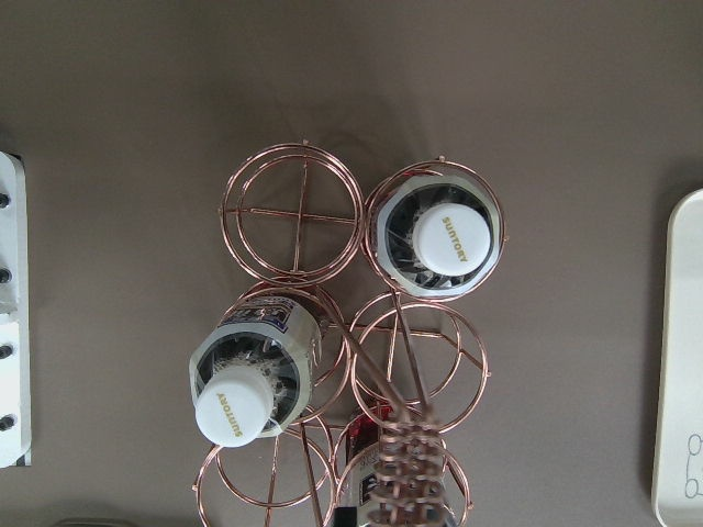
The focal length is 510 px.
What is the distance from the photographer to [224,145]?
0.416 meters

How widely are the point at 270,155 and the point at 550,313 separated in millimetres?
272

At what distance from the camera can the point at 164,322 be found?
1.404ft

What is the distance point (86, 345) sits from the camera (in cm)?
42.7

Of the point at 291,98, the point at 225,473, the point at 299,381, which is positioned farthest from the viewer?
the point at 225,473

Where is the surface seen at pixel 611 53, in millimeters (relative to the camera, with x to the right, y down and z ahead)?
(213, -176, 419)

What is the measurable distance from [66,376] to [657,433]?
1.686 ft

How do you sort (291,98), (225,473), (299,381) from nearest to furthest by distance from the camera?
1. (299,381)
2. (291,98)
3. (225,473)

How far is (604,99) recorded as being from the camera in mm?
423

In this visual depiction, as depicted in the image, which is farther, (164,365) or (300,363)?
(164,365)

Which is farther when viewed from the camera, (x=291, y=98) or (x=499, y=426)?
(x=499, y=426)

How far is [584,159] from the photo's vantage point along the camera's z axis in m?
0.427

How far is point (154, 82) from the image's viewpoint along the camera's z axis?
410mm

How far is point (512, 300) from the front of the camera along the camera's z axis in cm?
43.6

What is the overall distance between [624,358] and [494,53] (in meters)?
0.283

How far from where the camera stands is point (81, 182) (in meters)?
0.415

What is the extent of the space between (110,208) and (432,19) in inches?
11.93

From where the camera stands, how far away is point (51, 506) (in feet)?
1.441

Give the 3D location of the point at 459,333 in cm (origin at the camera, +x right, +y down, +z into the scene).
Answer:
(9.2, 5.7, 43.5)

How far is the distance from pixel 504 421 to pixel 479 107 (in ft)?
0.883

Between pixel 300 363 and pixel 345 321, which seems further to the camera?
pixel 345 321

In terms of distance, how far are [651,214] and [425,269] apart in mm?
290

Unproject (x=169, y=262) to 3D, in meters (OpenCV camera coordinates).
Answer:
(-0.151, -0.003, 0.423)
